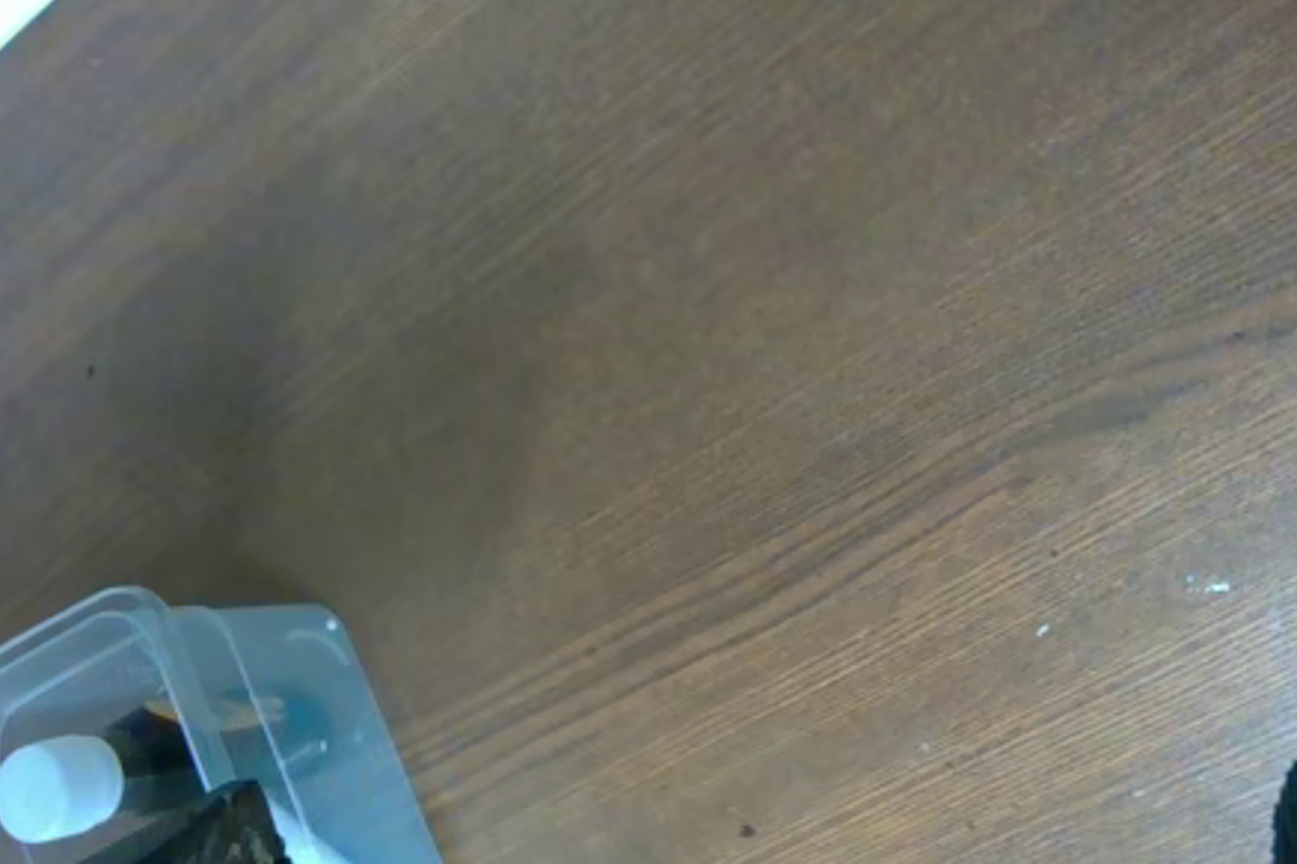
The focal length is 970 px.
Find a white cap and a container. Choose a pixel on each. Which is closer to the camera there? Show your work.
White cap: at (57, 779), depth ≈ 29.1 cm
Container: at (250, 669), depth ≈ 33.3 cm
Comparison: 29.1 < 33.3
Closer to the camera: white cap
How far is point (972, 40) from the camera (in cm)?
33.5
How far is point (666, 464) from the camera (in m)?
0.362
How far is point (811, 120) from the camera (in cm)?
35.0
